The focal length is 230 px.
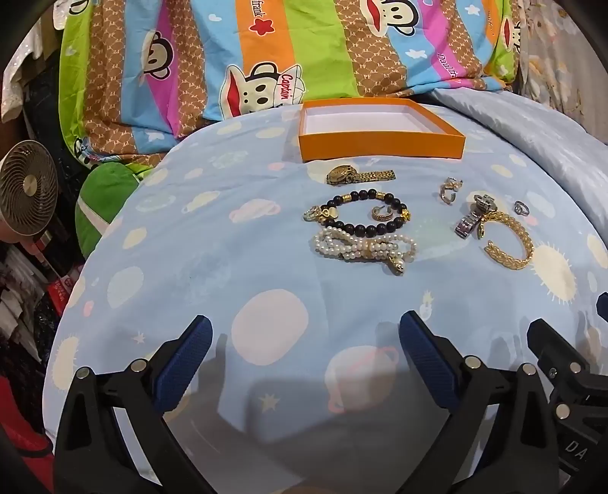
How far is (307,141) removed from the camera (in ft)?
0.79

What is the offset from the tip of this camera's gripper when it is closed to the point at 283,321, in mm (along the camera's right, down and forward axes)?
(-12, 8, 0)

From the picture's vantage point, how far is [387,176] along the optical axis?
21.5 centimetres

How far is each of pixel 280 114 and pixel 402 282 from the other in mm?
398

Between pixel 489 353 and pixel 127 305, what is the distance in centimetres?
26.0

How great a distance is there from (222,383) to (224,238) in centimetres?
11.6

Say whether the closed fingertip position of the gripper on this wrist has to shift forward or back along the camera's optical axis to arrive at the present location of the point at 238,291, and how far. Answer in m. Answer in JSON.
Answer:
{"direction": "forward", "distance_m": 0.019}

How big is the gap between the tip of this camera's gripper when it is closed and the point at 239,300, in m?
0.04

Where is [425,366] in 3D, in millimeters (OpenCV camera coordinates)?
(52, 51, 80)

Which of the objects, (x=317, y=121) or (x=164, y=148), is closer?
(x=317, y=121)

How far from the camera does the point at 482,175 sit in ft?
0.67

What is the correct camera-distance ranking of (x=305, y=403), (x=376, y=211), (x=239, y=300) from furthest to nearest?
(x=376, y=211)
(x=239, y=300)
(x=305, y=403)

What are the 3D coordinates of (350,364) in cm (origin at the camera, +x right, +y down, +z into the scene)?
(2.4, 6.0, 10.7)

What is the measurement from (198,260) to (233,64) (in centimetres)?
53.6

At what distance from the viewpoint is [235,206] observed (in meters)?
0.22

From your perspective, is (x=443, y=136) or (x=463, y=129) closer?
(x=443, y=136)

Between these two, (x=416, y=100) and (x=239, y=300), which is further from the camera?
(x=416, y=100)

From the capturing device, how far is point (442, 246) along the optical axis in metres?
0.15

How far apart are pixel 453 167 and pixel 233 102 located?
514mm

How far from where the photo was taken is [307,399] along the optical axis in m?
0.10

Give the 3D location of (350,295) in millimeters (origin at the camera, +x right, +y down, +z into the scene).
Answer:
(28, 29, 137)

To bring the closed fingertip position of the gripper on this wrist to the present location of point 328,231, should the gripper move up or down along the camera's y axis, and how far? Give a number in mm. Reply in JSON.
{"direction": "up", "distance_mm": 46}

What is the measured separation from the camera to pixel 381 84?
46.0 cm

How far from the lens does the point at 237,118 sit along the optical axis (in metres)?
0.44

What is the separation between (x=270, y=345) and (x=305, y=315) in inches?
1.04

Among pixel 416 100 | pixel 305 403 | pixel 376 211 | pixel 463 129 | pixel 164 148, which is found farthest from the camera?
pixel 164 148

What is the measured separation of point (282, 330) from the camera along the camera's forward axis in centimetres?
12.7
